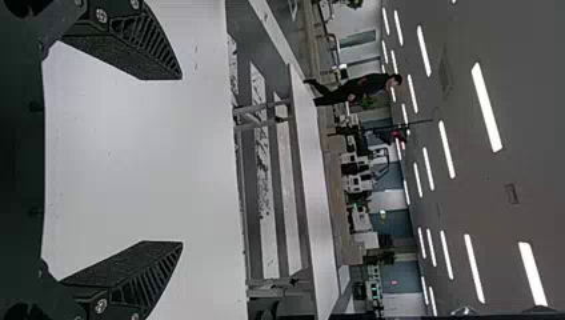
Of the point at <211, 224> and the point at <485, 123>, the more remote from the camera is the point at <485, 123>.
The distance from the camera to the point at <477, 179> exceeds that to the point at <223, 276> by 4.23 meters.
The z-distance from the camera to the point at <527, 91> is 2.98 meters.
